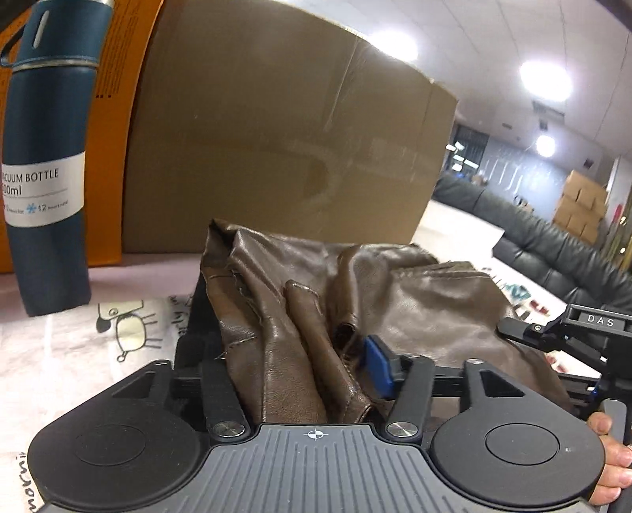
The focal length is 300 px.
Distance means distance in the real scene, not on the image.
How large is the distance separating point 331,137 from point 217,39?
0.513 feet

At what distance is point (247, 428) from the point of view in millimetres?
62

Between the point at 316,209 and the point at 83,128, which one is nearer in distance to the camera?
the point at 83,128

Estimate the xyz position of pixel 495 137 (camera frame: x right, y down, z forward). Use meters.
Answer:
(3.754, -2.807, 4.941)

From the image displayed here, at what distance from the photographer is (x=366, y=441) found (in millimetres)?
57

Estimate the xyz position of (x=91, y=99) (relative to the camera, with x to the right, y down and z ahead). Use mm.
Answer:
(-134, -101, 113)

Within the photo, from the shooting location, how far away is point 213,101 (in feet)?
0.689

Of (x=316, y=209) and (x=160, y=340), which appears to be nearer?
(x=160, y=340)

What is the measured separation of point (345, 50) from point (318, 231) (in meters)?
0.210

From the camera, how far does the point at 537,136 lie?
389.7 centimetres

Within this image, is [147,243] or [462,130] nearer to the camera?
[147,243]

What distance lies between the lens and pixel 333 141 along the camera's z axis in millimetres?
293

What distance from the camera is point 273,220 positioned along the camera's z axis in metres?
0.307

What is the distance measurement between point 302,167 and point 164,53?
0.588ft

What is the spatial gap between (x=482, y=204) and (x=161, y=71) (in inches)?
62.27

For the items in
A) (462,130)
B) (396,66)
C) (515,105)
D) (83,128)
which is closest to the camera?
(83,128)

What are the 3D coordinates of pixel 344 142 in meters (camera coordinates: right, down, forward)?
(0.030, -0.139, 0.299)

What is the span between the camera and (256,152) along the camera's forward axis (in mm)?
257

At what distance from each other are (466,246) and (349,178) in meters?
0.299

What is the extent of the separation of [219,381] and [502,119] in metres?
6.045

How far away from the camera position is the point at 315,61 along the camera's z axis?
0.235 metres

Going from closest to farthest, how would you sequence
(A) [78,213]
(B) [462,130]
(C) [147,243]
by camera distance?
(A) [78,213] < (C) [147,243] < (B) [462,130]

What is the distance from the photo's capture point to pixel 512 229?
49.18 inches
